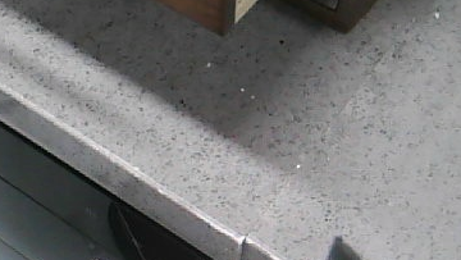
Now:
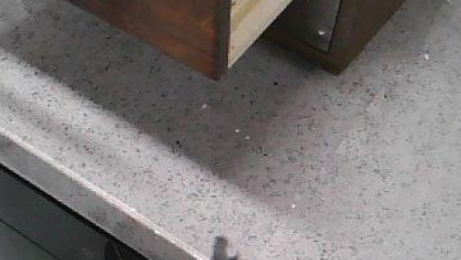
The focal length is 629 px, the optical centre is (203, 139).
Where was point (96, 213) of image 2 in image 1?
[99, 172]
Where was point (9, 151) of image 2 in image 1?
[11, 109]
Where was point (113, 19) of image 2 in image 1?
out of view
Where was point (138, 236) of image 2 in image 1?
[142, 195]
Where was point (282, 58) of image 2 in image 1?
[289, 16]
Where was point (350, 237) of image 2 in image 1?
[354, 198]
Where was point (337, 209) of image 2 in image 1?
[342, 169]
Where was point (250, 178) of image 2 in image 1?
[255, 138]
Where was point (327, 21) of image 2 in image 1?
out of view
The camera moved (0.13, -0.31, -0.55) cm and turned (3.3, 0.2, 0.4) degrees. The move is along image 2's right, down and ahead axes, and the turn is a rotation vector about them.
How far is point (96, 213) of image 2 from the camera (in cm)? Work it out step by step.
Match in image 1: (99, 172)
Lens distortion: small
Without the rotation = (99, 172) rotated by (-3.3, -0.2, -0.4) degrees = (97, 209)
Shift in y = 209 - 213 = -4 px, too small to triangulate
Estimated depth: about 40.4 cm
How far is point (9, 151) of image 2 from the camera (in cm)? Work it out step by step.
Match in image 1: (11, 109)
Lens distortion: small
Without the rotation = (11, 109) rotated by (-3.3, -0.2, -0.4) degrees = (9, 147)
Shift in y = 147 - 151 = -4 px, too small to triangulate
Estimated depth: about 42.3 cm
